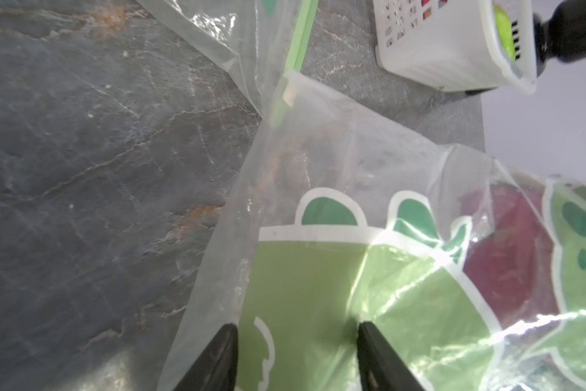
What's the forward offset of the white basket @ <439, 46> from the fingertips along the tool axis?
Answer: 0.187 m
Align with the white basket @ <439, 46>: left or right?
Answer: right
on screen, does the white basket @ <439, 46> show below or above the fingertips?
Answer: above
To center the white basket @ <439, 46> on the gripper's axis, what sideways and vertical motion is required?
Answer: right: 0.130 m; up: 0.106 m
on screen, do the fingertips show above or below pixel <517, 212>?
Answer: below
